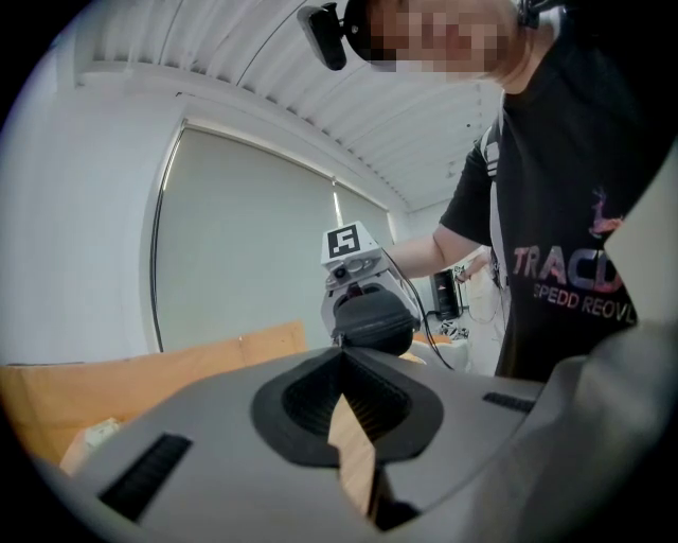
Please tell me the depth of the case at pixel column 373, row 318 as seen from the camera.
0.111 m.
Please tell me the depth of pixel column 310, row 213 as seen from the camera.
1.615 m.
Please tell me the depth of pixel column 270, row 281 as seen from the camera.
1.158 m.
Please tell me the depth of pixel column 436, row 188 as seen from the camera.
3.001 m.
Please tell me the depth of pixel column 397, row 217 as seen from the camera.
3.479 m.
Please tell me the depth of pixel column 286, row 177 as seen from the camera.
1.439 m.
